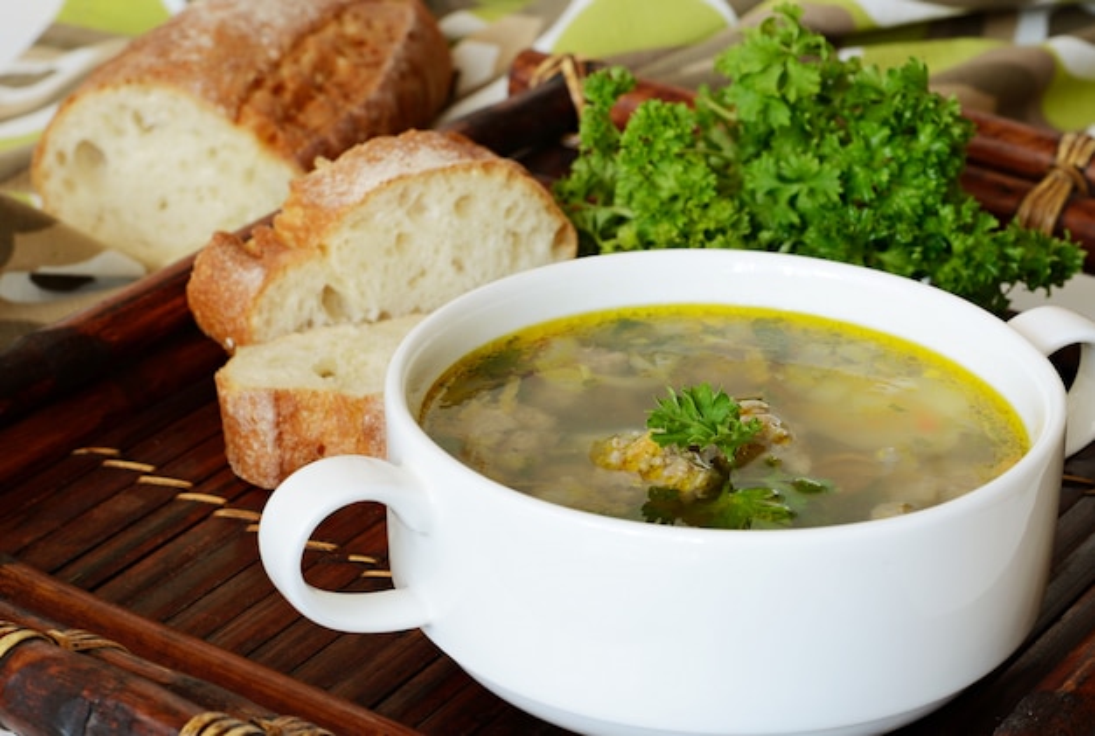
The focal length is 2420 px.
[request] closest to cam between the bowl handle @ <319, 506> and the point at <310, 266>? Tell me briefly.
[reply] The bowl handle @ <319, 506>, it seems.
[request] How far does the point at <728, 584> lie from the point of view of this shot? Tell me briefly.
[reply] About 38.9 cm.
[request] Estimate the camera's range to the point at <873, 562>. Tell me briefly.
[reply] 39.0 cm from the camera.
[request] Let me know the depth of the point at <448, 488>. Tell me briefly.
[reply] Close to 40.8 cm.
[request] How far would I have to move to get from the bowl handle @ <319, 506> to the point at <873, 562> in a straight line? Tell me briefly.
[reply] Best guess: 9.2 cm.
